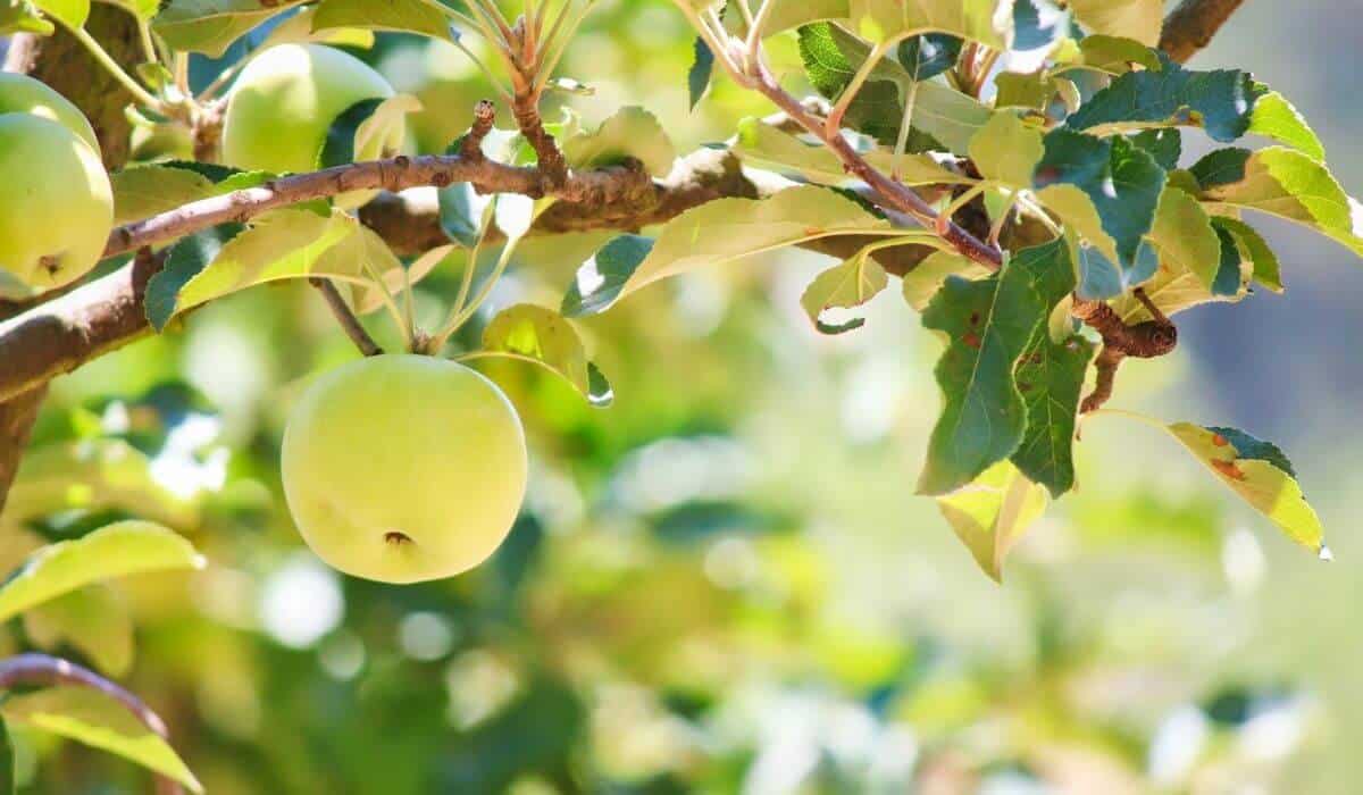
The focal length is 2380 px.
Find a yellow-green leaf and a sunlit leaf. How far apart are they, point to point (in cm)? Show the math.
Yellow-green leaf: pixel (994, 515), depth ≈ 74.3 cm
Sunlit leaf: pixel (546, 346), depth ≈ 73.6 cm
Gap in the image plane ≈ 14.8 cm
Depth gap = 74.3 − 73.6 = 0.7 cm
Total distance = √(gap in the image plane² + depth gap²) = √(14.8² + 0.7²) = 14.8 cm
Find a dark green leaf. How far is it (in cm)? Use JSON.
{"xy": [987, 362], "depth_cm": 61.8}
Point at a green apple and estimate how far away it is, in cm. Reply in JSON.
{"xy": [403, 467], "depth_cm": 66.7}
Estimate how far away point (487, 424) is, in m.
0.681
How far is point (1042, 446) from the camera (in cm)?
62.8
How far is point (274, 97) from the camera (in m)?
0.770
